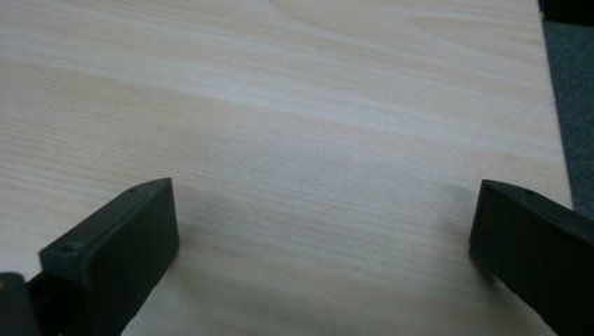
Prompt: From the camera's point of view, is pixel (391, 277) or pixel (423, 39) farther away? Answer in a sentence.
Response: Between pixel (423, 39) and pixel (391, 277), the object deeper in the scene is pixel (423, 39).

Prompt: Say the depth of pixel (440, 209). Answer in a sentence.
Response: From where the picture was taken, pixel (440, 209) is about 11 cm away.

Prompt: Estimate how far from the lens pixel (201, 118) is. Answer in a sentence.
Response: From the lens, pixel (201, 118) is about 12 cm away.

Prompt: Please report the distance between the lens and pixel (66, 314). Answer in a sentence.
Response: Pixel (66, 314) lies at roughly 5 cm from the camera.

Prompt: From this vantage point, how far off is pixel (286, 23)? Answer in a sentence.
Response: From the viewpoint of this photo, pixel (286, 23) is 15 cm away.

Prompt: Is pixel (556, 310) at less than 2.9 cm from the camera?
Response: nope

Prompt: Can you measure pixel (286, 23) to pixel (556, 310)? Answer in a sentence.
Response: Measured in 3D, the distance from pixel (286, 23) to pixel (556, 310) is 14 cm.

